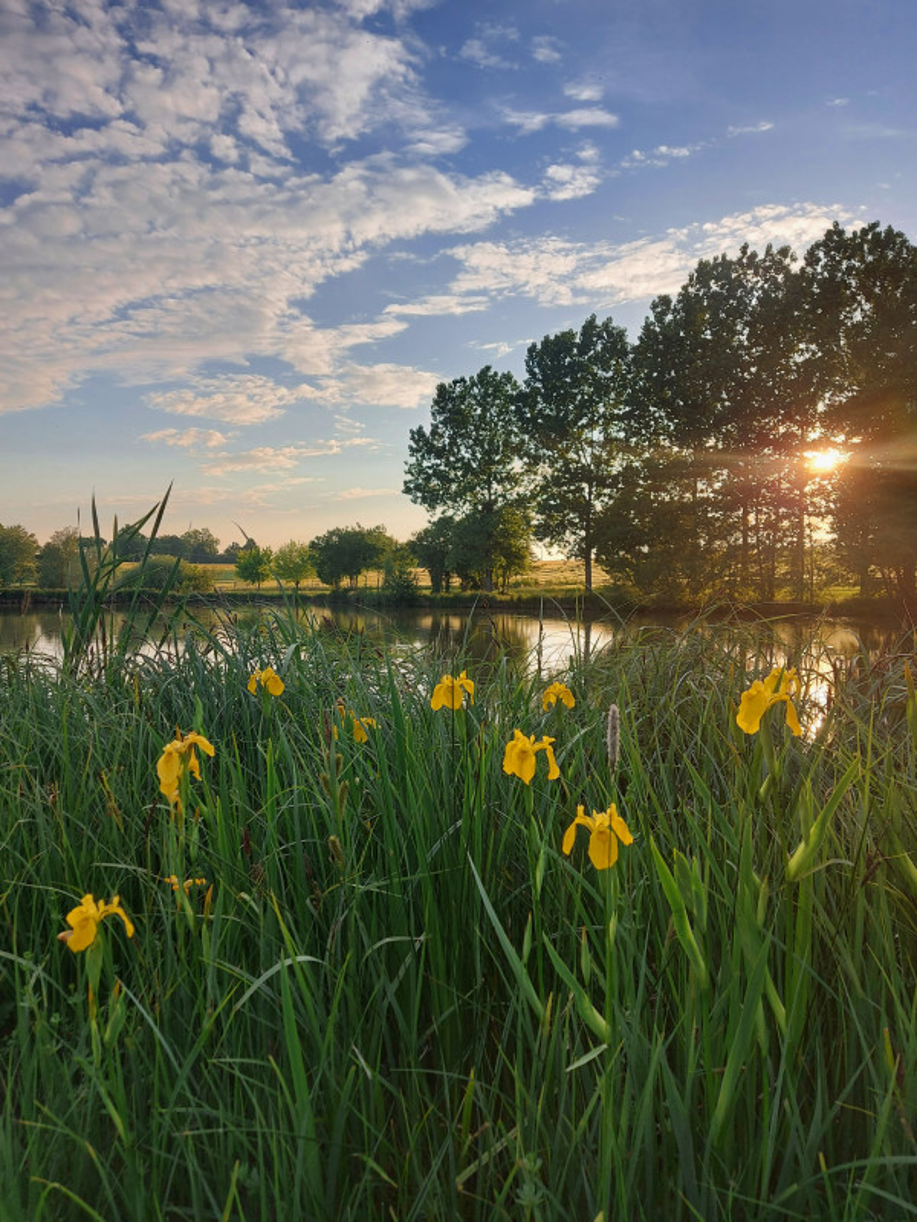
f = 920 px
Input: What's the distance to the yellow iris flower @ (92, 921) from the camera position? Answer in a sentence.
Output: The camera is separated from the yellow iris flower @ (92, 921) by 995 mm.
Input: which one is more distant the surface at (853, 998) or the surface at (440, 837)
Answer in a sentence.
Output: Comparing how far the surface at (853, 998) and the surface at (440, 837) are from the camera, the farther is the surface at (440, 837).
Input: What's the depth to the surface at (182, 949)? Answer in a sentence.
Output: From where the picture was taken, the surface at (182, 949) is about 1212 mm away.
